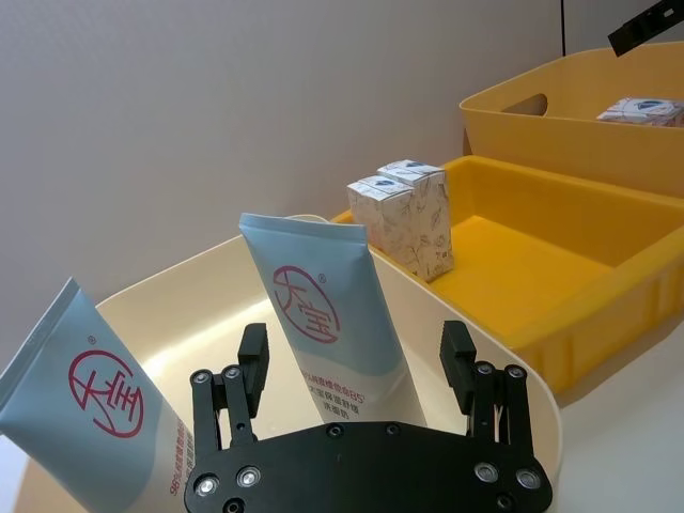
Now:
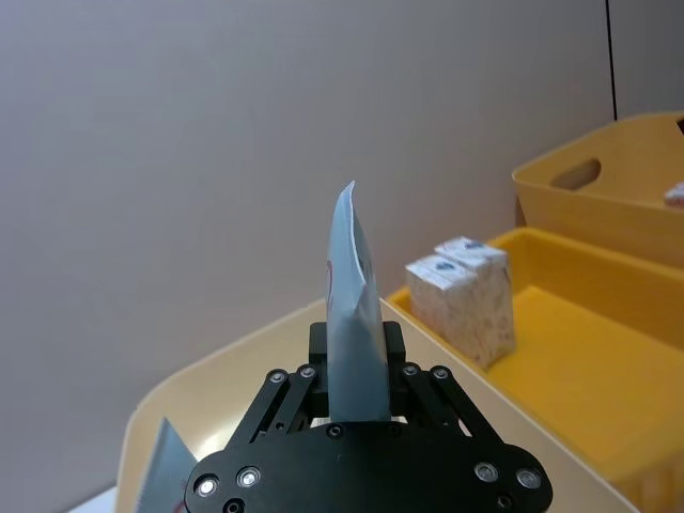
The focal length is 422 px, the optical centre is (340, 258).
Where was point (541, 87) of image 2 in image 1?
[490, 14]
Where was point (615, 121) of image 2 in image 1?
[562, 57]
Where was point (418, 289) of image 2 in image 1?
[358, 206]
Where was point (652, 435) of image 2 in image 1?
[555, 310]
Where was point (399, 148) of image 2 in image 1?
[344, 68]
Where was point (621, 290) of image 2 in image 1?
[552, 208]
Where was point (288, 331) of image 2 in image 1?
[231, 254]
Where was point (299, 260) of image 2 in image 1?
[242, 181]
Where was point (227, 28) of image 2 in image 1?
out of view
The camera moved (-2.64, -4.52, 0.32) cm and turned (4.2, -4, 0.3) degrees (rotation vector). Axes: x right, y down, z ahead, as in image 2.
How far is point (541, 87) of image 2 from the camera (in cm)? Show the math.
Match in image 1: (490, 14)
Lens distortion: small
Corrected for the turn = (490, 14) rotated by (-4.2, 4, -0.3) degrees = (516, 47)
Parallax in y = 47 - 87 = -40 px
Pixels from centre = 47 - 258 = -211 px
Depth = (focal length * move down - pixels from centre * move ahead) / parallax = (422 * (-4.52) - (-211) * 0.32) / (-40) = (-1907.44 - (-67.52)) / (-40) = -1839.92 / (-40) = 46.0 cm
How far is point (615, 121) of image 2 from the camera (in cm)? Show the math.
Match in image 1: (562, 57)
Lens distortion: small
Corrected for the turn = (562, 57) rotated by (-4.2, 4, -0.3) degrees = (592, 85)
Parallax in y = 85 - 121 = -36 px
Pixels from centre = 85 - 258 = -173 px
Depth = (focal length * move down - pixels from centre * move ahead) / parallax = (422 * (-4.52) - (-173) * 0.32) / (-36) = (-1907.44 - (-55.36)) / (-36) = -1852.08 / (-36) = 51.4 cm
